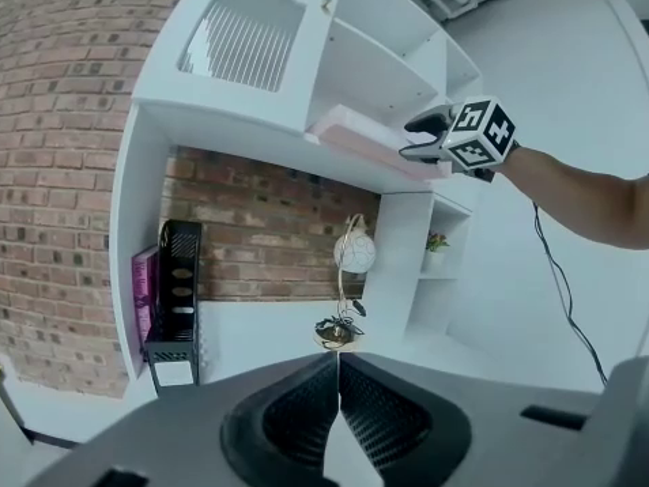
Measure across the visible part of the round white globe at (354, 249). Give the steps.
Physical size ≈ 12.6 cm
Edges: (354, 230), (354, 272)
Size in pixels = 272 - 230 = 42 px
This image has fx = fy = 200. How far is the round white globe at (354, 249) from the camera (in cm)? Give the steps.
Depth = focal length · physical size / size in pixels = 200 · 12.6 / 42 = 60.0 cm
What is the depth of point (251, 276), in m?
0.658
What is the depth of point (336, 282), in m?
0.830
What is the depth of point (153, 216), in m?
0.390
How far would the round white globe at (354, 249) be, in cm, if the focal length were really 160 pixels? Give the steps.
Depth = focal length · physical size / size in pixels = 160 · 12.6 / 42 = 48.0 cm
